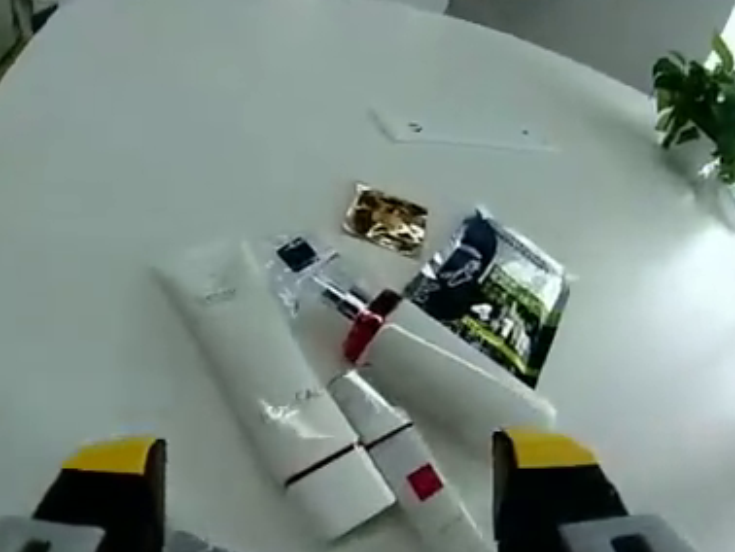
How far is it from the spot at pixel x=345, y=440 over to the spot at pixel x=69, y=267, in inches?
7.9 in
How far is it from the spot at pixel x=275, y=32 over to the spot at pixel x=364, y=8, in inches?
12.2 in
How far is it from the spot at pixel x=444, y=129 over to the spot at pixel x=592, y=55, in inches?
102.4 in
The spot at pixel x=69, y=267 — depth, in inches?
8.4 in
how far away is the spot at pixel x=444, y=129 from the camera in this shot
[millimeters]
452 mm
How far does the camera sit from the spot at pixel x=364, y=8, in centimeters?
72.0 cm
